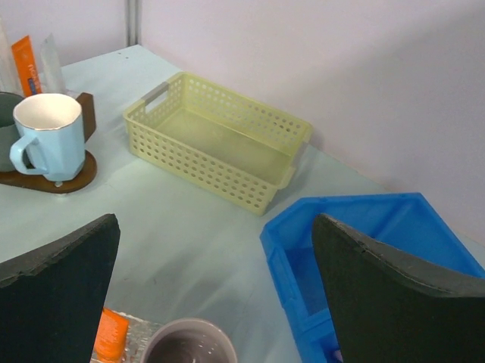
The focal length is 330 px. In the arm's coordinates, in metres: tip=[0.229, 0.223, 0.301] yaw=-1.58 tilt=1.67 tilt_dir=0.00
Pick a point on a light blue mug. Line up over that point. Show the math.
Light blue mug: at (48, 113)
Going straight down, the gripper lands: below the picture
Gap right in the picture ≈ -0.216 m
Gap up in the picture ≈ 0.302 m
Picture right, in the arm's axes = (cos(yaw), sin(yaw)) = (cos(-1.58), sin(-1.58)) = (-0.009, -1.000)
Picture up, in the arm's axes = (-sin(yaw), cos(yaw)) = (1.000, -0.009)
Move = gap right × picture right + gap up × picture up = -0.216 × (-0.009, -1.000) + 0.302 × (1.000, -0.009) = (0.304, 0.213) m
New position = tip + move = (0.229, 0.223) + (0.304, 0.213) = (0.533, 0.436) m
Length of the move = √(0.304² + 0.213²) = 0.371 m
Lined up before moving (within 0.02 m)? 0.371 ≥ 0.02, so no
